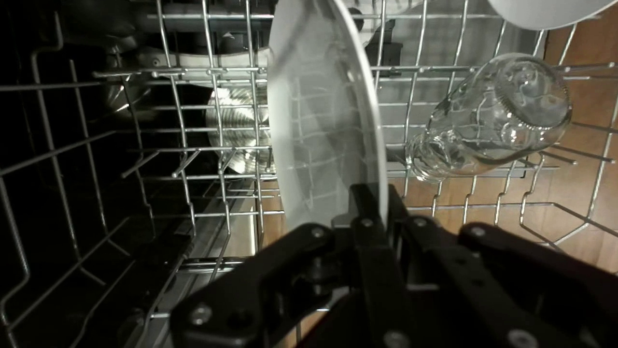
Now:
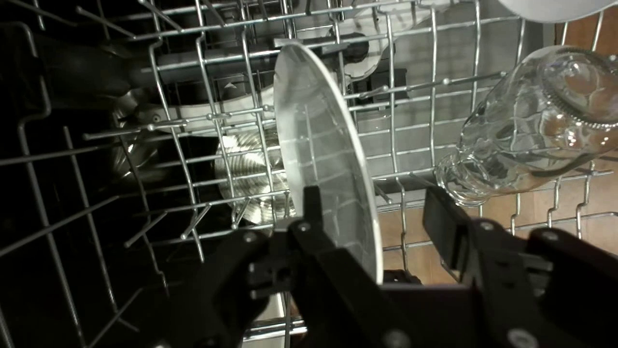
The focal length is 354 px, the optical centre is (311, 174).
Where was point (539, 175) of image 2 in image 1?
[487, 163]
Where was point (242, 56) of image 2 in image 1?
[244, 16]
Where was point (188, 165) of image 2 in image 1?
[182, 111]
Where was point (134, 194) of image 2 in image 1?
[129, 131]
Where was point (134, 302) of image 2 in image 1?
[122, 228]
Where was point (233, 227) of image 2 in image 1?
[220, 173]
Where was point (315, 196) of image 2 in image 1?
moved
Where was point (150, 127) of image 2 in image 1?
[154, 74]
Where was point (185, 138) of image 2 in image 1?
[181, 85]
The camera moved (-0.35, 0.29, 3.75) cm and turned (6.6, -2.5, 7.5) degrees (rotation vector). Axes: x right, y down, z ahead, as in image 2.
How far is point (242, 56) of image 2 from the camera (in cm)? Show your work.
Match in image 1: (244, 16)
Lens distortion: small
Corrected for the turn = (244, 16) rotated by (-6.6, 2.5, -7.5) degrees = (246, 72)
Parallax in y = 72 - 56 = 16 px
Pixels from centre = 72 - 174 = -102 px
Depth = (focal length * move down - pixels from centre * move ahead) / parallax = (354 * 0.29 - (-102) * 3.75) / 16 = (102.66 - (-382.5)) / 16 = 485.16 / 16 = 30.3 cm
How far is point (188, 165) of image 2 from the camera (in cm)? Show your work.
Match in image 1: (182, 111)
Lens distortion: small
Corrected for the turn = (182, 111) rotated by (-6.6, 2.5, -7.5) degrees = (196, 169)
Parallax in x = 196 - 188 = 8 px, too small to triangulate
Estimated depth: about 36.3 cm
